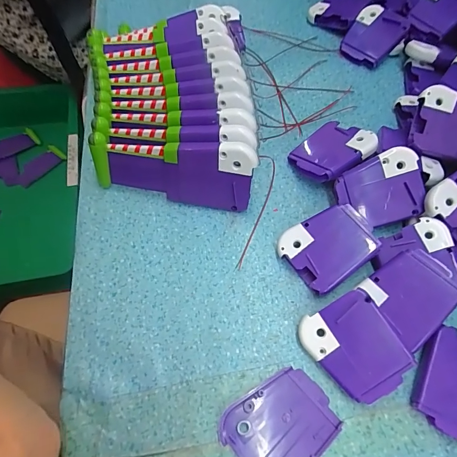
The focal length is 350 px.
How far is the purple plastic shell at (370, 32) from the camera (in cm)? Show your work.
Endpoints: (391, 10), (357, 63)
Physical size: about 6.4 cm
Apparent size = sqrt((391 - 357)^2 + (63 - 10)^2) = 63 px
Distance = focal length * physical size / apparent size = 350 * 6.4 / 63 = 35.6 cm
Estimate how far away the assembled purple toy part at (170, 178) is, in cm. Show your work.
Endpoints: (94, 164), (252, 179)
Physical size: about 11.8 cm
Apparent size = sqrt((252 - 94)^2 + (179 - 164)^2) = 159 px
Distance = focal length * physical size / apparent size = 350 * 11.8 / 159 = 26.0 cm
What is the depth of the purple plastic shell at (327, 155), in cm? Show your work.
Endpoints: (303, 174), (371, 131)
Physical size: about 6.6 cm
Apparent size = sqrt((371 - 303)^2 + (174 - 131)^2) = 80 px
Distance = focal length * physical size / apparent size = 350 * 6.6 / 80 = 28.9 cm
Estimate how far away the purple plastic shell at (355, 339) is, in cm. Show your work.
Endpoints: (326, 306), (388, 393)
Physical size: about 6.7 cm
Apparent size = sqrt((388 - 326)^2 + (393 - 306)^2) = 107 px
Distance = focal length * physical size / apparent size = 350 * 6.7 / 107 = 21.9 cm
